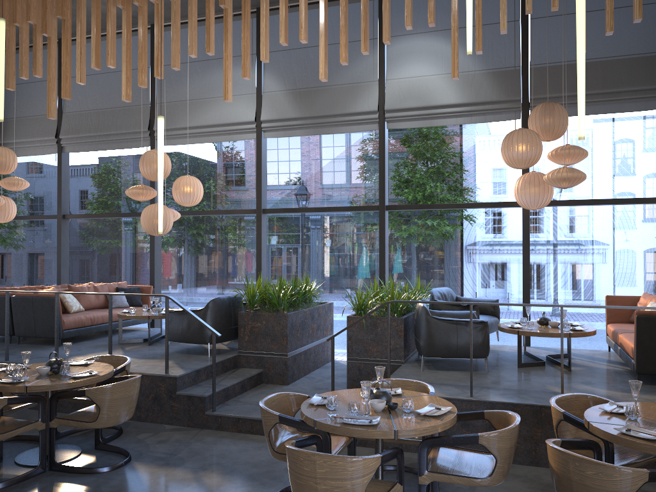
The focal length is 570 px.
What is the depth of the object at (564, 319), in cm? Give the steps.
Edge pixels: (565, 308), (565, 329)
Physical span ≈ 24.2 cm
Apparent span = 329 − 308 = 21 px
Distance from the camera = focal length × physical span ÷ apparent span = 570 × 24.2 ÷ 21 = 656.9 cm
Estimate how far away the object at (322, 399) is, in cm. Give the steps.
Edge pixels: (307, 400), (337, 401)
Physical span ≈ 21.7 cm
Apparent span = √((337 − 307)² + (401 − 400)²) = 30 px
Distance from the camera = focal length × physical span ÷ apparent span = 570 × 21.7 ÷ 30 = 412.3 cm
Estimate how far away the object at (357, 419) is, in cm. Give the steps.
Edge pixels: (335, 419), (379, 420)
Physical span ≈ 28.4 cm
Apparent span = √((379 − 335)² + (420 − 419)²) = 44 px
Distance from the camera = focal length × physical span ÷ apparent span = 570 × 28.4 ÷ 44 = 367.9 cm
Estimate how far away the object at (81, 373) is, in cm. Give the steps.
Edge pixels: (68, 376), (97, 371)
Physical span ≈ 26.1 cm
Apparent span = √((97 − 68)² + (376 − 371)²) = 29 px
Distance from the camera = focal length × physical span ÷ apparent span = 570 × 26.1 ÷ 29 = 513.0 cm
